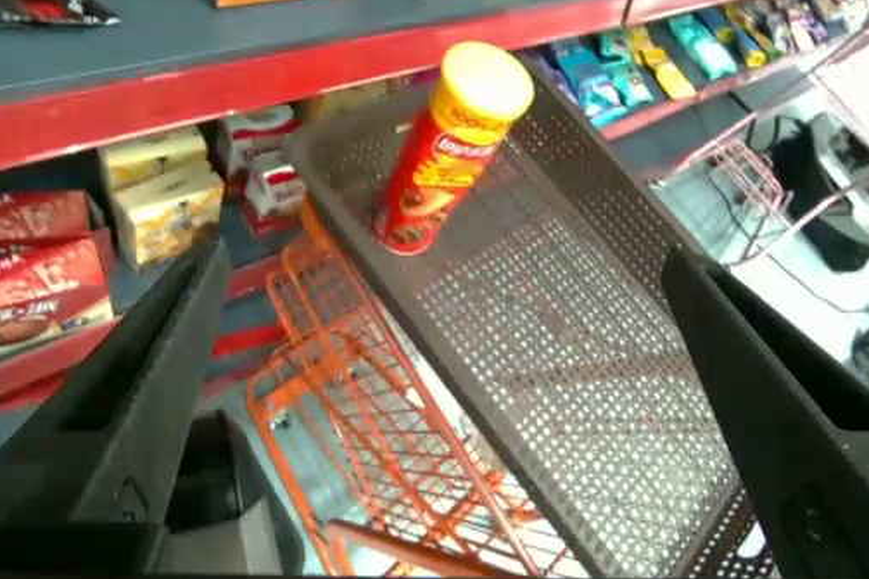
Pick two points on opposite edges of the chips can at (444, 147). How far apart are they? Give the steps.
Actual span: about 6.6 cm
Edges: (412, 126), (479, 171)
Apparent span = sqrt((479 - 412)^2 + (171 - 126)^2) = 81 px
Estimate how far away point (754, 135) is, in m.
2.298
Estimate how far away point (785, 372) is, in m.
0.085
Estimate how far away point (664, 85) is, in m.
1.366
